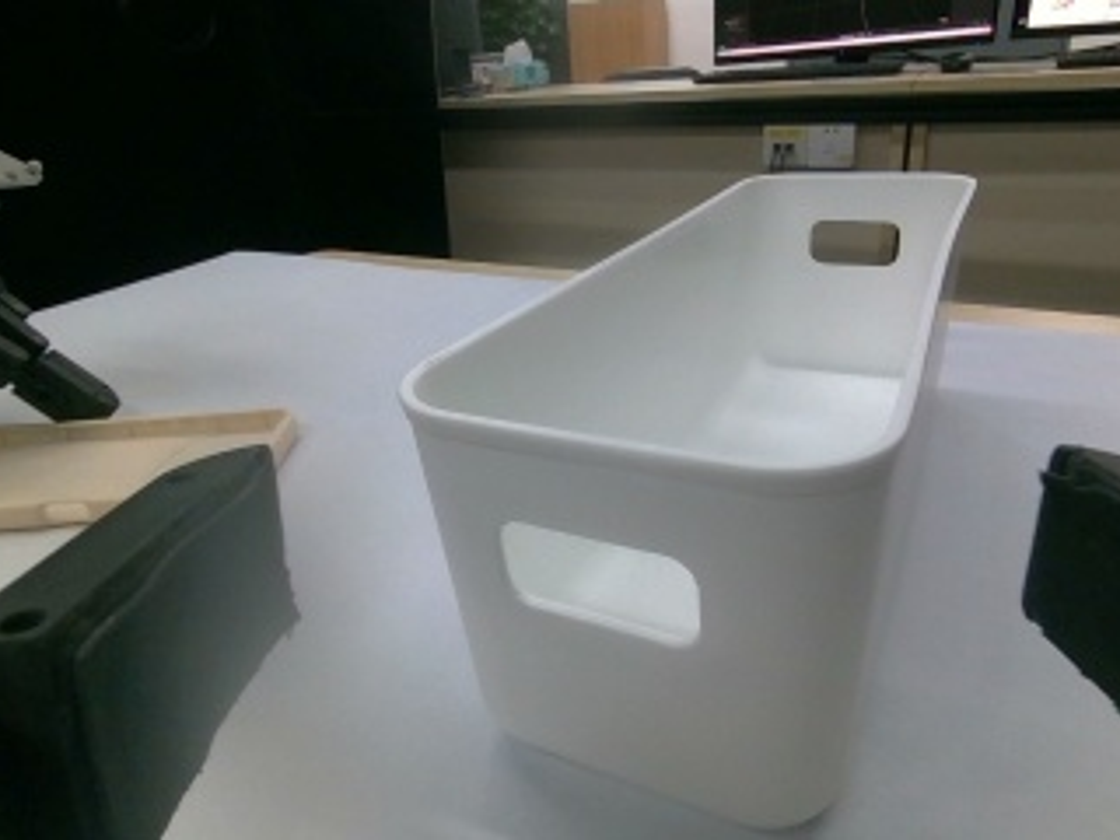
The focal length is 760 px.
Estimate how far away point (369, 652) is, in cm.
22.4
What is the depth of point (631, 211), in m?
1.669
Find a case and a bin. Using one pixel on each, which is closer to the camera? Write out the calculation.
Case: pixel (54, 463), depth: about 35.1 cm
Bin: pixel (719, 474), depth: about 11.8 cm
Depths: 11.8 < 35.1
Closer to the camera: bin
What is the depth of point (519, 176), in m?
1.763
